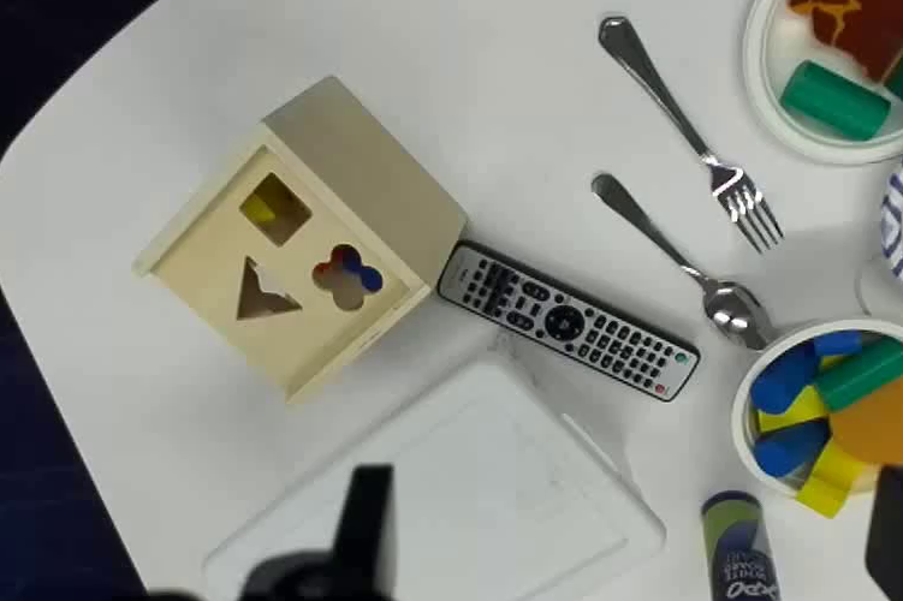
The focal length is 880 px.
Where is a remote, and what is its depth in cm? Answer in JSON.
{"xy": [572, 323], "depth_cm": 66.6}
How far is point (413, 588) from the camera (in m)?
0.689
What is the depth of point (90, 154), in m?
0.675
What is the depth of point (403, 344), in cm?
72.1
